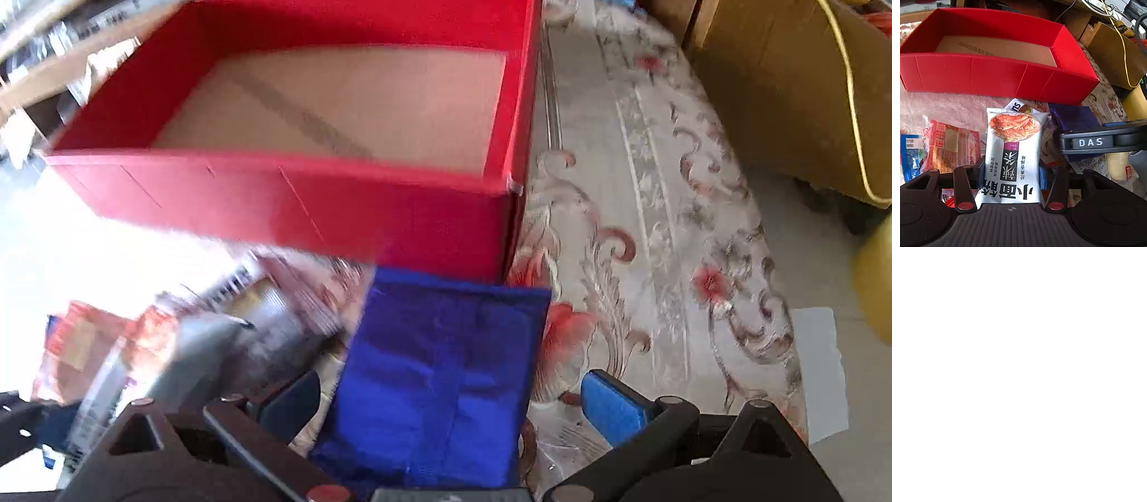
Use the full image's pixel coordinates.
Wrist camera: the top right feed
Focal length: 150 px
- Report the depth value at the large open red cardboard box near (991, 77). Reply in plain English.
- It's 17.9 cm away.
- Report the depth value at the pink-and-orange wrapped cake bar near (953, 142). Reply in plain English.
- It's 13.7 cm away.
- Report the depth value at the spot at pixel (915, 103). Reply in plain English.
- It's 17.1 cm away.
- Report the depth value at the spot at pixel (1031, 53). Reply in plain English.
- It's 29.3 cm away.
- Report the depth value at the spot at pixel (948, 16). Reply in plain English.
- It's 22.8 cm away.
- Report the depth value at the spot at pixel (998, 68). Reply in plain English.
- It's 16.9 cm away.
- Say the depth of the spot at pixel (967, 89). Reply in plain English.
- It's 19.2 cm away.
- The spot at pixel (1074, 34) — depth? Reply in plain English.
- I'd estimate 49.8 cm.
